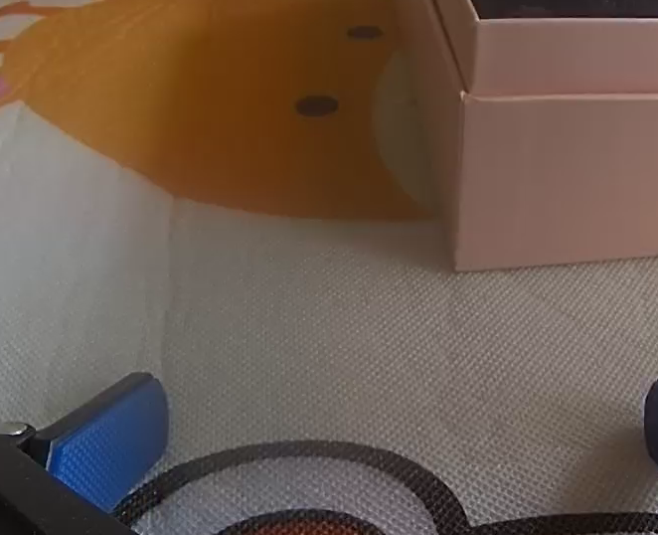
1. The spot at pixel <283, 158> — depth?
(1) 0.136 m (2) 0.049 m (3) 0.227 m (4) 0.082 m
3
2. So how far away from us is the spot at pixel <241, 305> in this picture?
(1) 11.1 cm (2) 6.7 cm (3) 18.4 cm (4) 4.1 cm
3
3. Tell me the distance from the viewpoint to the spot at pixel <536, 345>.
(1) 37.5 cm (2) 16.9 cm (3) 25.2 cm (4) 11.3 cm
2
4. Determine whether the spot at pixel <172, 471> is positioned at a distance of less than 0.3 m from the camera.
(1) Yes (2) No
1
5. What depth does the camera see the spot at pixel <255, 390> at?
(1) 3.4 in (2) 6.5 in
2
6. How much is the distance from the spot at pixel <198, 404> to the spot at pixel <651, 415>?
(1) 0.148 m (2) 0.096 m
2
